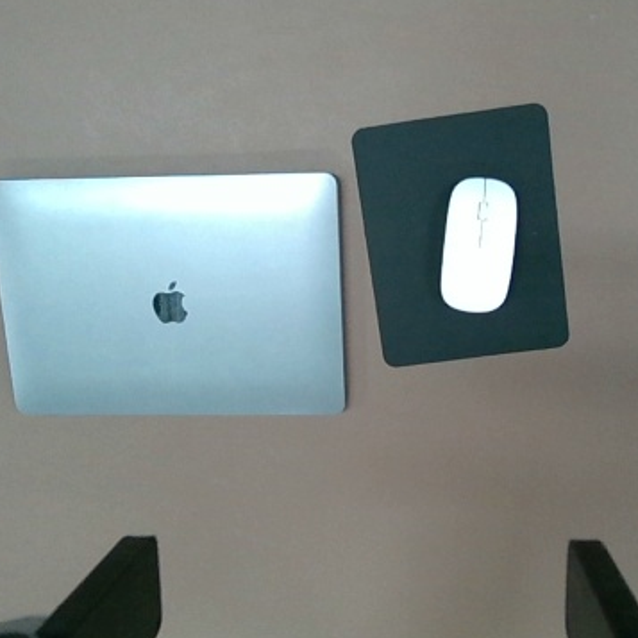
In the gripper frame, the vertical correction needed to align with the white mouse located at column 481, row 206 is 0.113 m up.
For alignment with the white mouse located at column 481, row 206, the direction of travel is right.
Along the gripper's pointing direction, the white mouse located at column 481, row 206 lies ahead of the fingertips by 0.410 m.
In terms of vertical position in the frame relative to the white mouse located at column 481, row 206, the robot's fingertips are further down.
